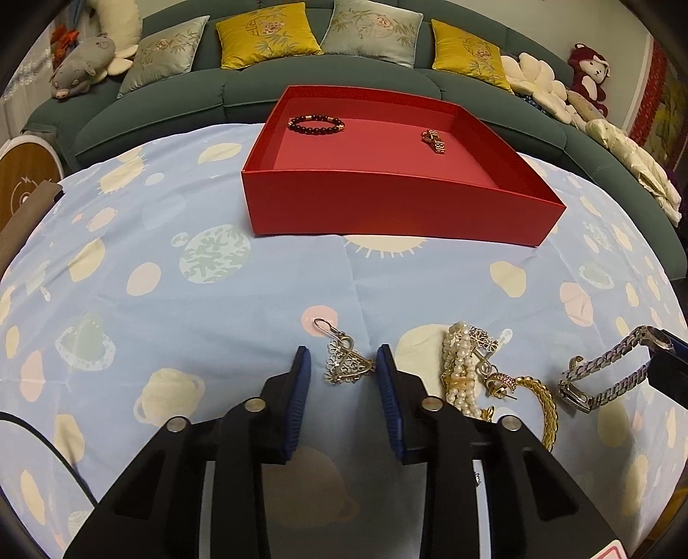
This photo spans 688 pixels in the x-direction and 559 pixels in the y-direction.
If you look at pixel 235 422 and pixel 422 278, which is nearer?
pixel 235 422

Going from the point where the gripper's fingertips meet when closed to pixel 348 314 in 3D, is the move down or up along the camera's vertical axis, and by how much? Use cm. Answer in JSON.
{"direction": "up", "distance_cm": 2.1}

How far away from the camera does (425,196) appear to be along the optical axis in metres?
0.151

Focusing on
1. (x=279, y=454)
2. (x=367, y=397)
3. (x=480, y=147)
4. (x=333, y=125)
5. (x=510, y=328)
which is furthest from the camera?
(x=333, y=125)

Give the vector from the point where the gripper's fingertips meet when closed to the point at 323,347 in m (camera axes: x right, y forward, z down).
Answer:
(-0.011, 0.001, -0.006)

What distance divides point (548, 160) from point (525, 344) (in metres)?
1.231

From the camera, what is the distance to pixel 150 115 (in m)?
0.555

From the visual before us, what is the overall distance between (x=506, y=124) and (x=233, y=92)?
952 millimetres

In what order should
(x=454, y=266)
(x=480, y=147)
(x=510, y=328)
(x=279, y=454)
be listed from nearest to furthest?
(x=279, y=454) → (x=510, y=328) → (x=454, y=266) → (x=480, y=147)

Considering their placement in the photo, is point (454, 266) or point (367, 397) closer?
point (367, 397)

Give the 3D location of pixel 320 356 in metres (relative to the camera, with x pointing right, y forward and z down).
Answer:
(-0.012, 0.129, 0.033)

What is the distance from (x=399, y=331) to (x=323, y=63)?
976 mm

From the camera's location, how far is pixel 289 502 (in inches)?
3.40

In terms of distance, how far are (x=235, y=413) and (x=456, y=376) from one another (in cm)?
9.9

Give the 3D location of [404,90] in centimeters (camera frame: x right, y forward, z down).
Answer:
(18.9, 66.3, -63.7)

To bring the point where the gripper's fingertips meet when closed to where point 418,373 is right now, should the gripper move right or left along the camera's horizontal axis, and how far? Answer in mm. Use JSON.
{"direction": "right", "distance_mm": 37}

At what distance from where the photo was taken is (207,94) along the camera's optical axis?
1.914 ft

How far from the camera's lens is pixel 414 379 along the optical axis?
95 millimetres

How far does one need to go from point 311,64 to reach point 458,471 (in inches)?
40.31

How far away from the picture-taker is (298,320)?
0.139m

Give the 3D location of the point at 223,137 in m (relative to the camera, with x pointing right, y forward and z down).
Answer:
(-0.151, 0.265, -0.187)

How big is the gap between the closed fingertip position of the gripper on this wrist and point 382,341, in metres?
0.021

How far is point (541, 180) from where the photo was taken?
17.7 cm

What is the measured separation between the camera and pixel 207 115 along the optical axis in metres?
0.623

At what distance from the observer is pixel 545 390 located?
0.386 ft

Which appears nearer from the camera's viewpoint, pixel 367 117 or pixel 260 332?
pixel 260 332

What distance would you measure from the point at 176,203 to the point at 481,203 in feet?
0.790
